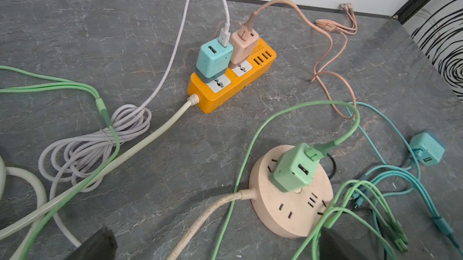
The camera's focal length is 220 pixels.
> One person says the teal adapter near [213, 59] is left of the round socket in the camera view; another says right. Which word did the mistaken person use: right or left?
Right.
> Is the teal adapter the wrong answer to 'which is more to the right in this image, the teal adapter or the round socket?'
Yes.
